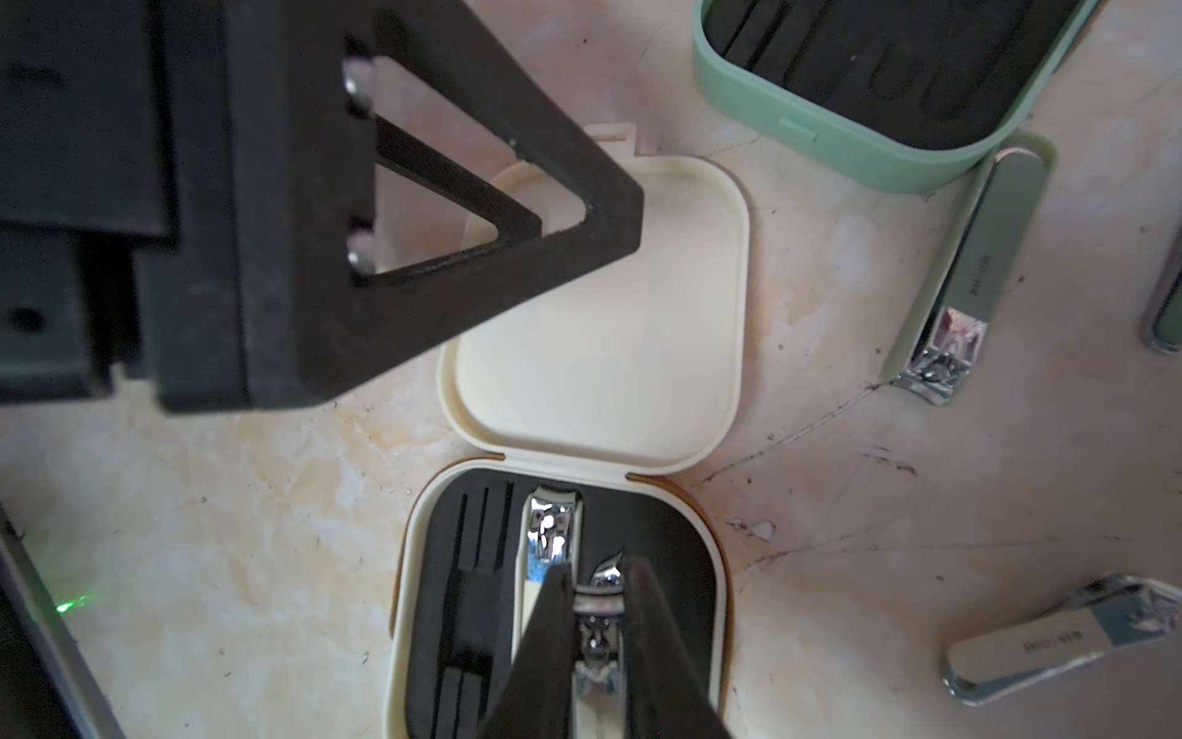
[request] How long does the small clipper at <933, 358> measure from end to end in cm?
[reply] 8.9
